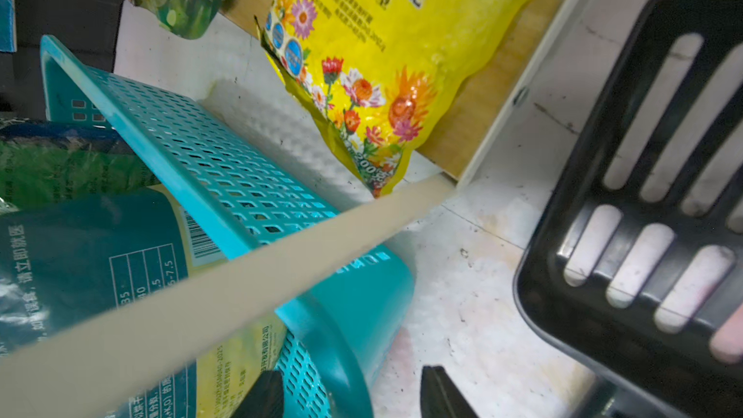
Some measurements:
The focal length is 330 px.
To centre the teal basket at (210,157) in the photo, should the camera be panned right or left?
left
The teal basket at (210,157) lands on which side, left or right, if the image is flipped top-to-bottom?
left
